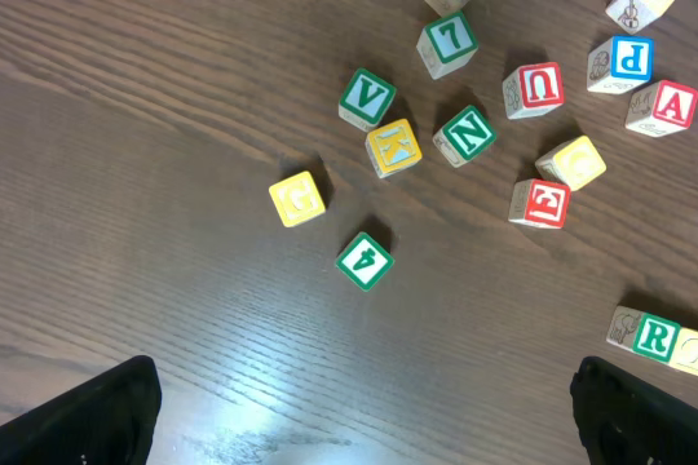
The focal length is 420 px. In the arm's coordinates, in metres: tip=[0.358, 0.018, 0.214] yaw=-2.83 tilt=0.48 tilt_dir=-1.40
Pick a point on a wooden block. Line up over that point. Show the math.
Wooden block: pixel (662, 105)
Spot straight below the gripper: (340, 282)
Gap right in the image ≈ 0.227 m
Gap up in the image ≈ 0.131 m
Image right, in the arm's axes = (cos(yaw), sin(yaw)) = (cos(-2.83), sin(-2.83)) = (-0.952, -0.307)
Image up, in the arm's axes = (-sin(yaw), cos(yaw)) = (0.307, -0.952)
Move = gap right × image right + gap up × image up = 0.227 × (-0.952, -0.307) + 0.131 × (0.307, -0.952) = (-0.176, -0.194) m
Goal = tip + move = (0.358, 0.018) + (-0.176, -0.194) = (0.182, -0.176) m
Length of the move = √((-0.176)² + (-0.194)²) = 0.262 m
Lined up before the move (within 0.02 m)? 0.262 ≥ 0.02, so no
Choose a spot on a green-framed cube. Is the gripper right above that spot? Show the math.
Green-framed cube: pixel (363, 262)
Spot straight below the gripper: (340, 282)
Gap right in the image ≈ 0.015 m
Gap up in the image ≈ 0.016 m
Image right, in the arm's axes = (cos(yaw), sin(yaw)) = (cos(-2.83), sin(-2.83)) = (-0.952, -0.307)
Image up, in the arm's axes = (-sin(yaw), cos(yaw)) = (0.307, -0.952)
Move = gap right × image right + gap up × image up = 0.015 × (-0.952, -0.307) + 0.016 × (0.307, -0.952) = (-0.009, -0.020) m
Goal = tip + move = (0.358, 0.018) + (-0.009, -0.020) = (0.349, -0.002) m
Length of the move = √((-0.009)² + (-0.020)²) = 0.022 m
Lined up (within 0.02 m)? 0.022 ≥ 0.02, so no
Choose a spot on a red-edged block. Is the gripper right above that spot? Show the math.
Red-edged block: pixel (538, 208)
Spot straight below the gripper: (340, 282)
Gap right in the image ≈ 0.136 m
Gap up in the image ≈ 0.055 m
Image right, in the arm's axes = (cos(yaw), sin(yaw)) = (cos(-2.83), sin(-2.83)) = (-0.952, -0.307)
Image up, in the arm's axes = (-sin(yaw), cos(yaw)) = (0.307, -0.952)
Move = gap right × image right + gap up × image up = 0.136 × (-0.952, -0.307) + 0.055 × (0.307, -0.952) = (-0.113, -0.094) m
Goal = tip + move = (0.358, 0.018) + (-0.113, -0.094) = (0.245, -0.076) m
Length of the move = √((-0.113)² + (-0.094)²) = 0.147 m
Lined up (within 0.02 m)? 0.147 ≥ 0.02, so no
